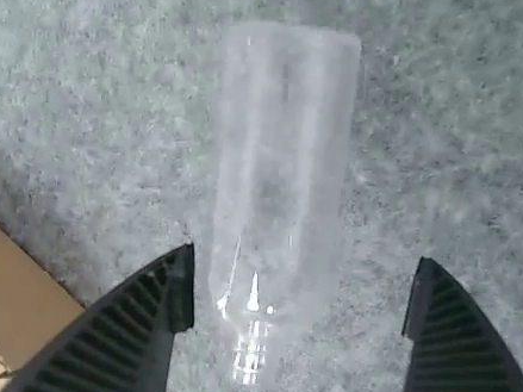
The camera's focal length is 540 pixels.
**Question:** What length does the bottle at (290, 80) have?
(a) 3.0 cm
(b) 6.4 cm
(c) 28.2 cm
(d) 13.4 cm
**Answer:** d

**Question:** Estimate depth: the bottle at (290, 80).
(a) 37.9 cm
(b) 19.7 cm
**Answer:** b

